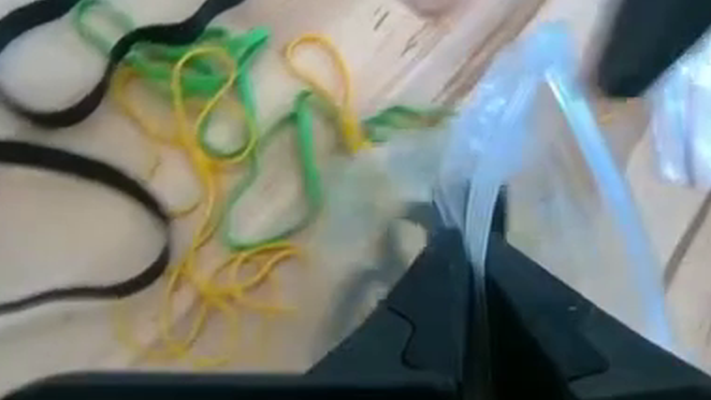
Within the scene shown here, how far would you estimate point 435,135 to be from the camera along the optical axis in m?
0.312

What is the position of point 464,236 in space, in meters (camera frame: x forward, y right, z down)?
(0.099, 0.018, 0.006)

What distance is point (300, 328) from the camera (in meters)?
0.258

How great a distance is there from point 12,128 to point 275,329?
143 mm

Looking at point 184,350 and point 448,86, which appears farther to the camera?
point 448,86

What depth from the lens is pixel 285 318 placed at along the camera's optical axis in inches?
10.17

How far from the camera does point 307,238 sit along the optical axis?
274mm

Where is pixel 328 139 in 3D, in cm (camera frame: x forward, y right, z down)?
(29.8, -1.3, -3.0)

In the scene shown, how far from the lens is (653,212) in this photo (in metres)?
0.325

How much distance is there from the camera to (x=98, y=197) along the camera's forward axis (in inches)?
10.32

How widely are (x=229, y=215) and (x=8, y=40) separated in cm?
13.1

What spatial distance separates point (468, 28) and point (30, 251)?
25.1cm

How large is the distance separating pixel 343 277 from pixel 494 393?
18.8 cm

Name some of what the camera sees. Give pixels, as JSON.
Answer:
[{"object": "clear bag", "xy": [575, 169]}]

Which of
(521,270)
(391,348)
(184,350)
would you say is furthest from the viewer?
(184,350)

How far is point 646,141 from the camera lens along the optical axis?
344mm

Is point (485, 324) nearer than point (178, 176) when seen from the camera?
Yes

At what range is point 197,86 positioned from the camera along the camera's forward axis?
285mm
